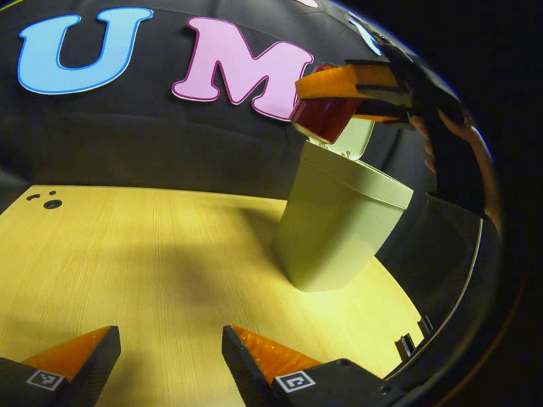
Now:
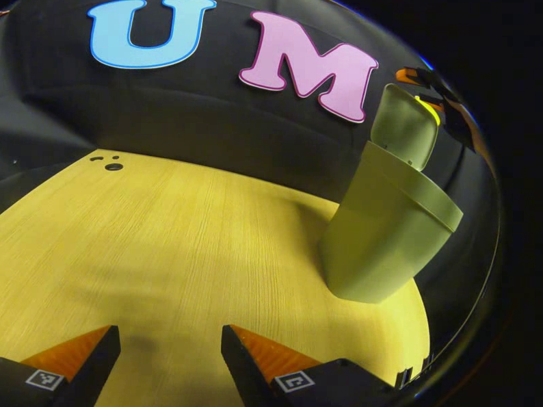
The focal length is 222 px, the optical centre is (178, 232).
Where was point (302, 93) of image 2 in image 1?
[235, 100]
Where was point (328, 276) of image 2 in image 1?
[290, 274]
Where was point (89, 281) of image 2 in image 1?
[67, 330]
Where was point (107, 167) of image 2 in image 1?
[45, 205]
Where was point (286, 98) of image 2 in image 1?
[220, 108]
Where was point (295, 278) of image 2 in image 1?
[260, 283]
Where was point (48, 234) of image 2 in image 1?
[9, 286]
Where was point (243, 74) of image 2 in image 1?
[176, 87]
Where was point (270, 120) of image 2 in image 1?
[204, 132]
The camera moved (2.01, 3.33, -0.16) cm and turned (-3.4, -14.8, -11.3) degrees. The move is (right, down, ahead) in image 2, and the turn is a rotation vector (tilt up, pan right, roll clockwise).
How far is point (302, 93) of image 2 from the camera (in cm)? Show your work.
In image 1: (235, 100)
Lens distortion: too large to triangulate
Estimated depth ≈ 37.7 cm
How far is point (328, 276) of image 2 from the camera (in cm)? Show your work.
In image 1: (290, 274)
Lens distortion: too large to triangulate
Estimated depth ≈ 34.5 cm
